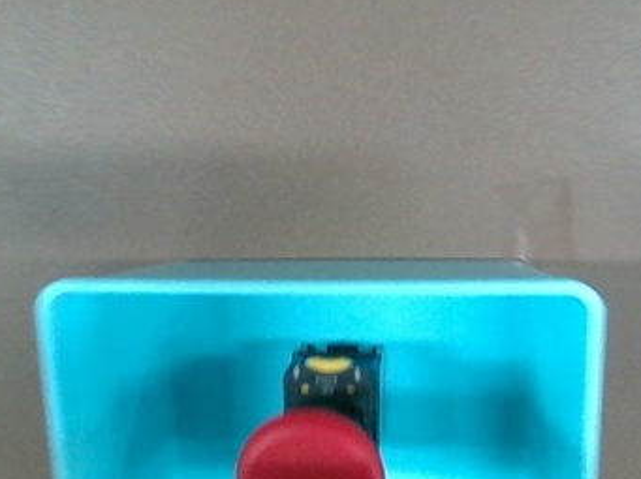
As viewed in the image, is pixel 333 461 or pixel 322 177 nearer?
pixel 333 461

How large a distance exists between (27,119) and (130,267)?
6.2 cm

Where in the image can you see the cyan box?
(322,278)

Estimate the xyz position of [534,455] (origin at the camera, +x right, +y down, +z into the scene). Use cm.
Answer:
(7.1, 7.1, 23.4)

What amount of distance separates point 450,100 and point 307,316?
87mm

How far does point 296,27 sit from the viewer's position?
0.24m

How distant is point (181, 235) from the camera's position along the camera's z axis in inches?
10.11

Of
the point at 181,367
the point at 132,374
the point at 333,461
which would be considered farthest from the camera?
the point at 181,367

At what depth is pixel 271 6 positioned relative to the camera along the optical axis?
0.24 meters

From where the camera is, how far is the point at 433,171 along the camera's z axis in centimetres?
24.2

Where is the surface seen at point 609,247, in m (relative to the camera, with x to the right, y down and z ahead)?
(0.096, 0.003, 0.238)

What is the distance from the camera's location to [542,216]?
0.785ft

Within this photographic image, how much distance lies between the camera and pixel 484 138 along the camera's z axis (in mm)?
238

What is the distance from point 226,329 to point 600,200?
0.441ft

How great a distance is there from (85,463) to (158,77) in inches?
4.98

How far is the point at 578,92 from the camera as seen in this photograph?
232mm

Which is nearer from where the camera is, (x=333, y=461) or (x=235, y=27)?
(x=333, y=461)

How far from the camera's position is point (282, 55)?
243 mm
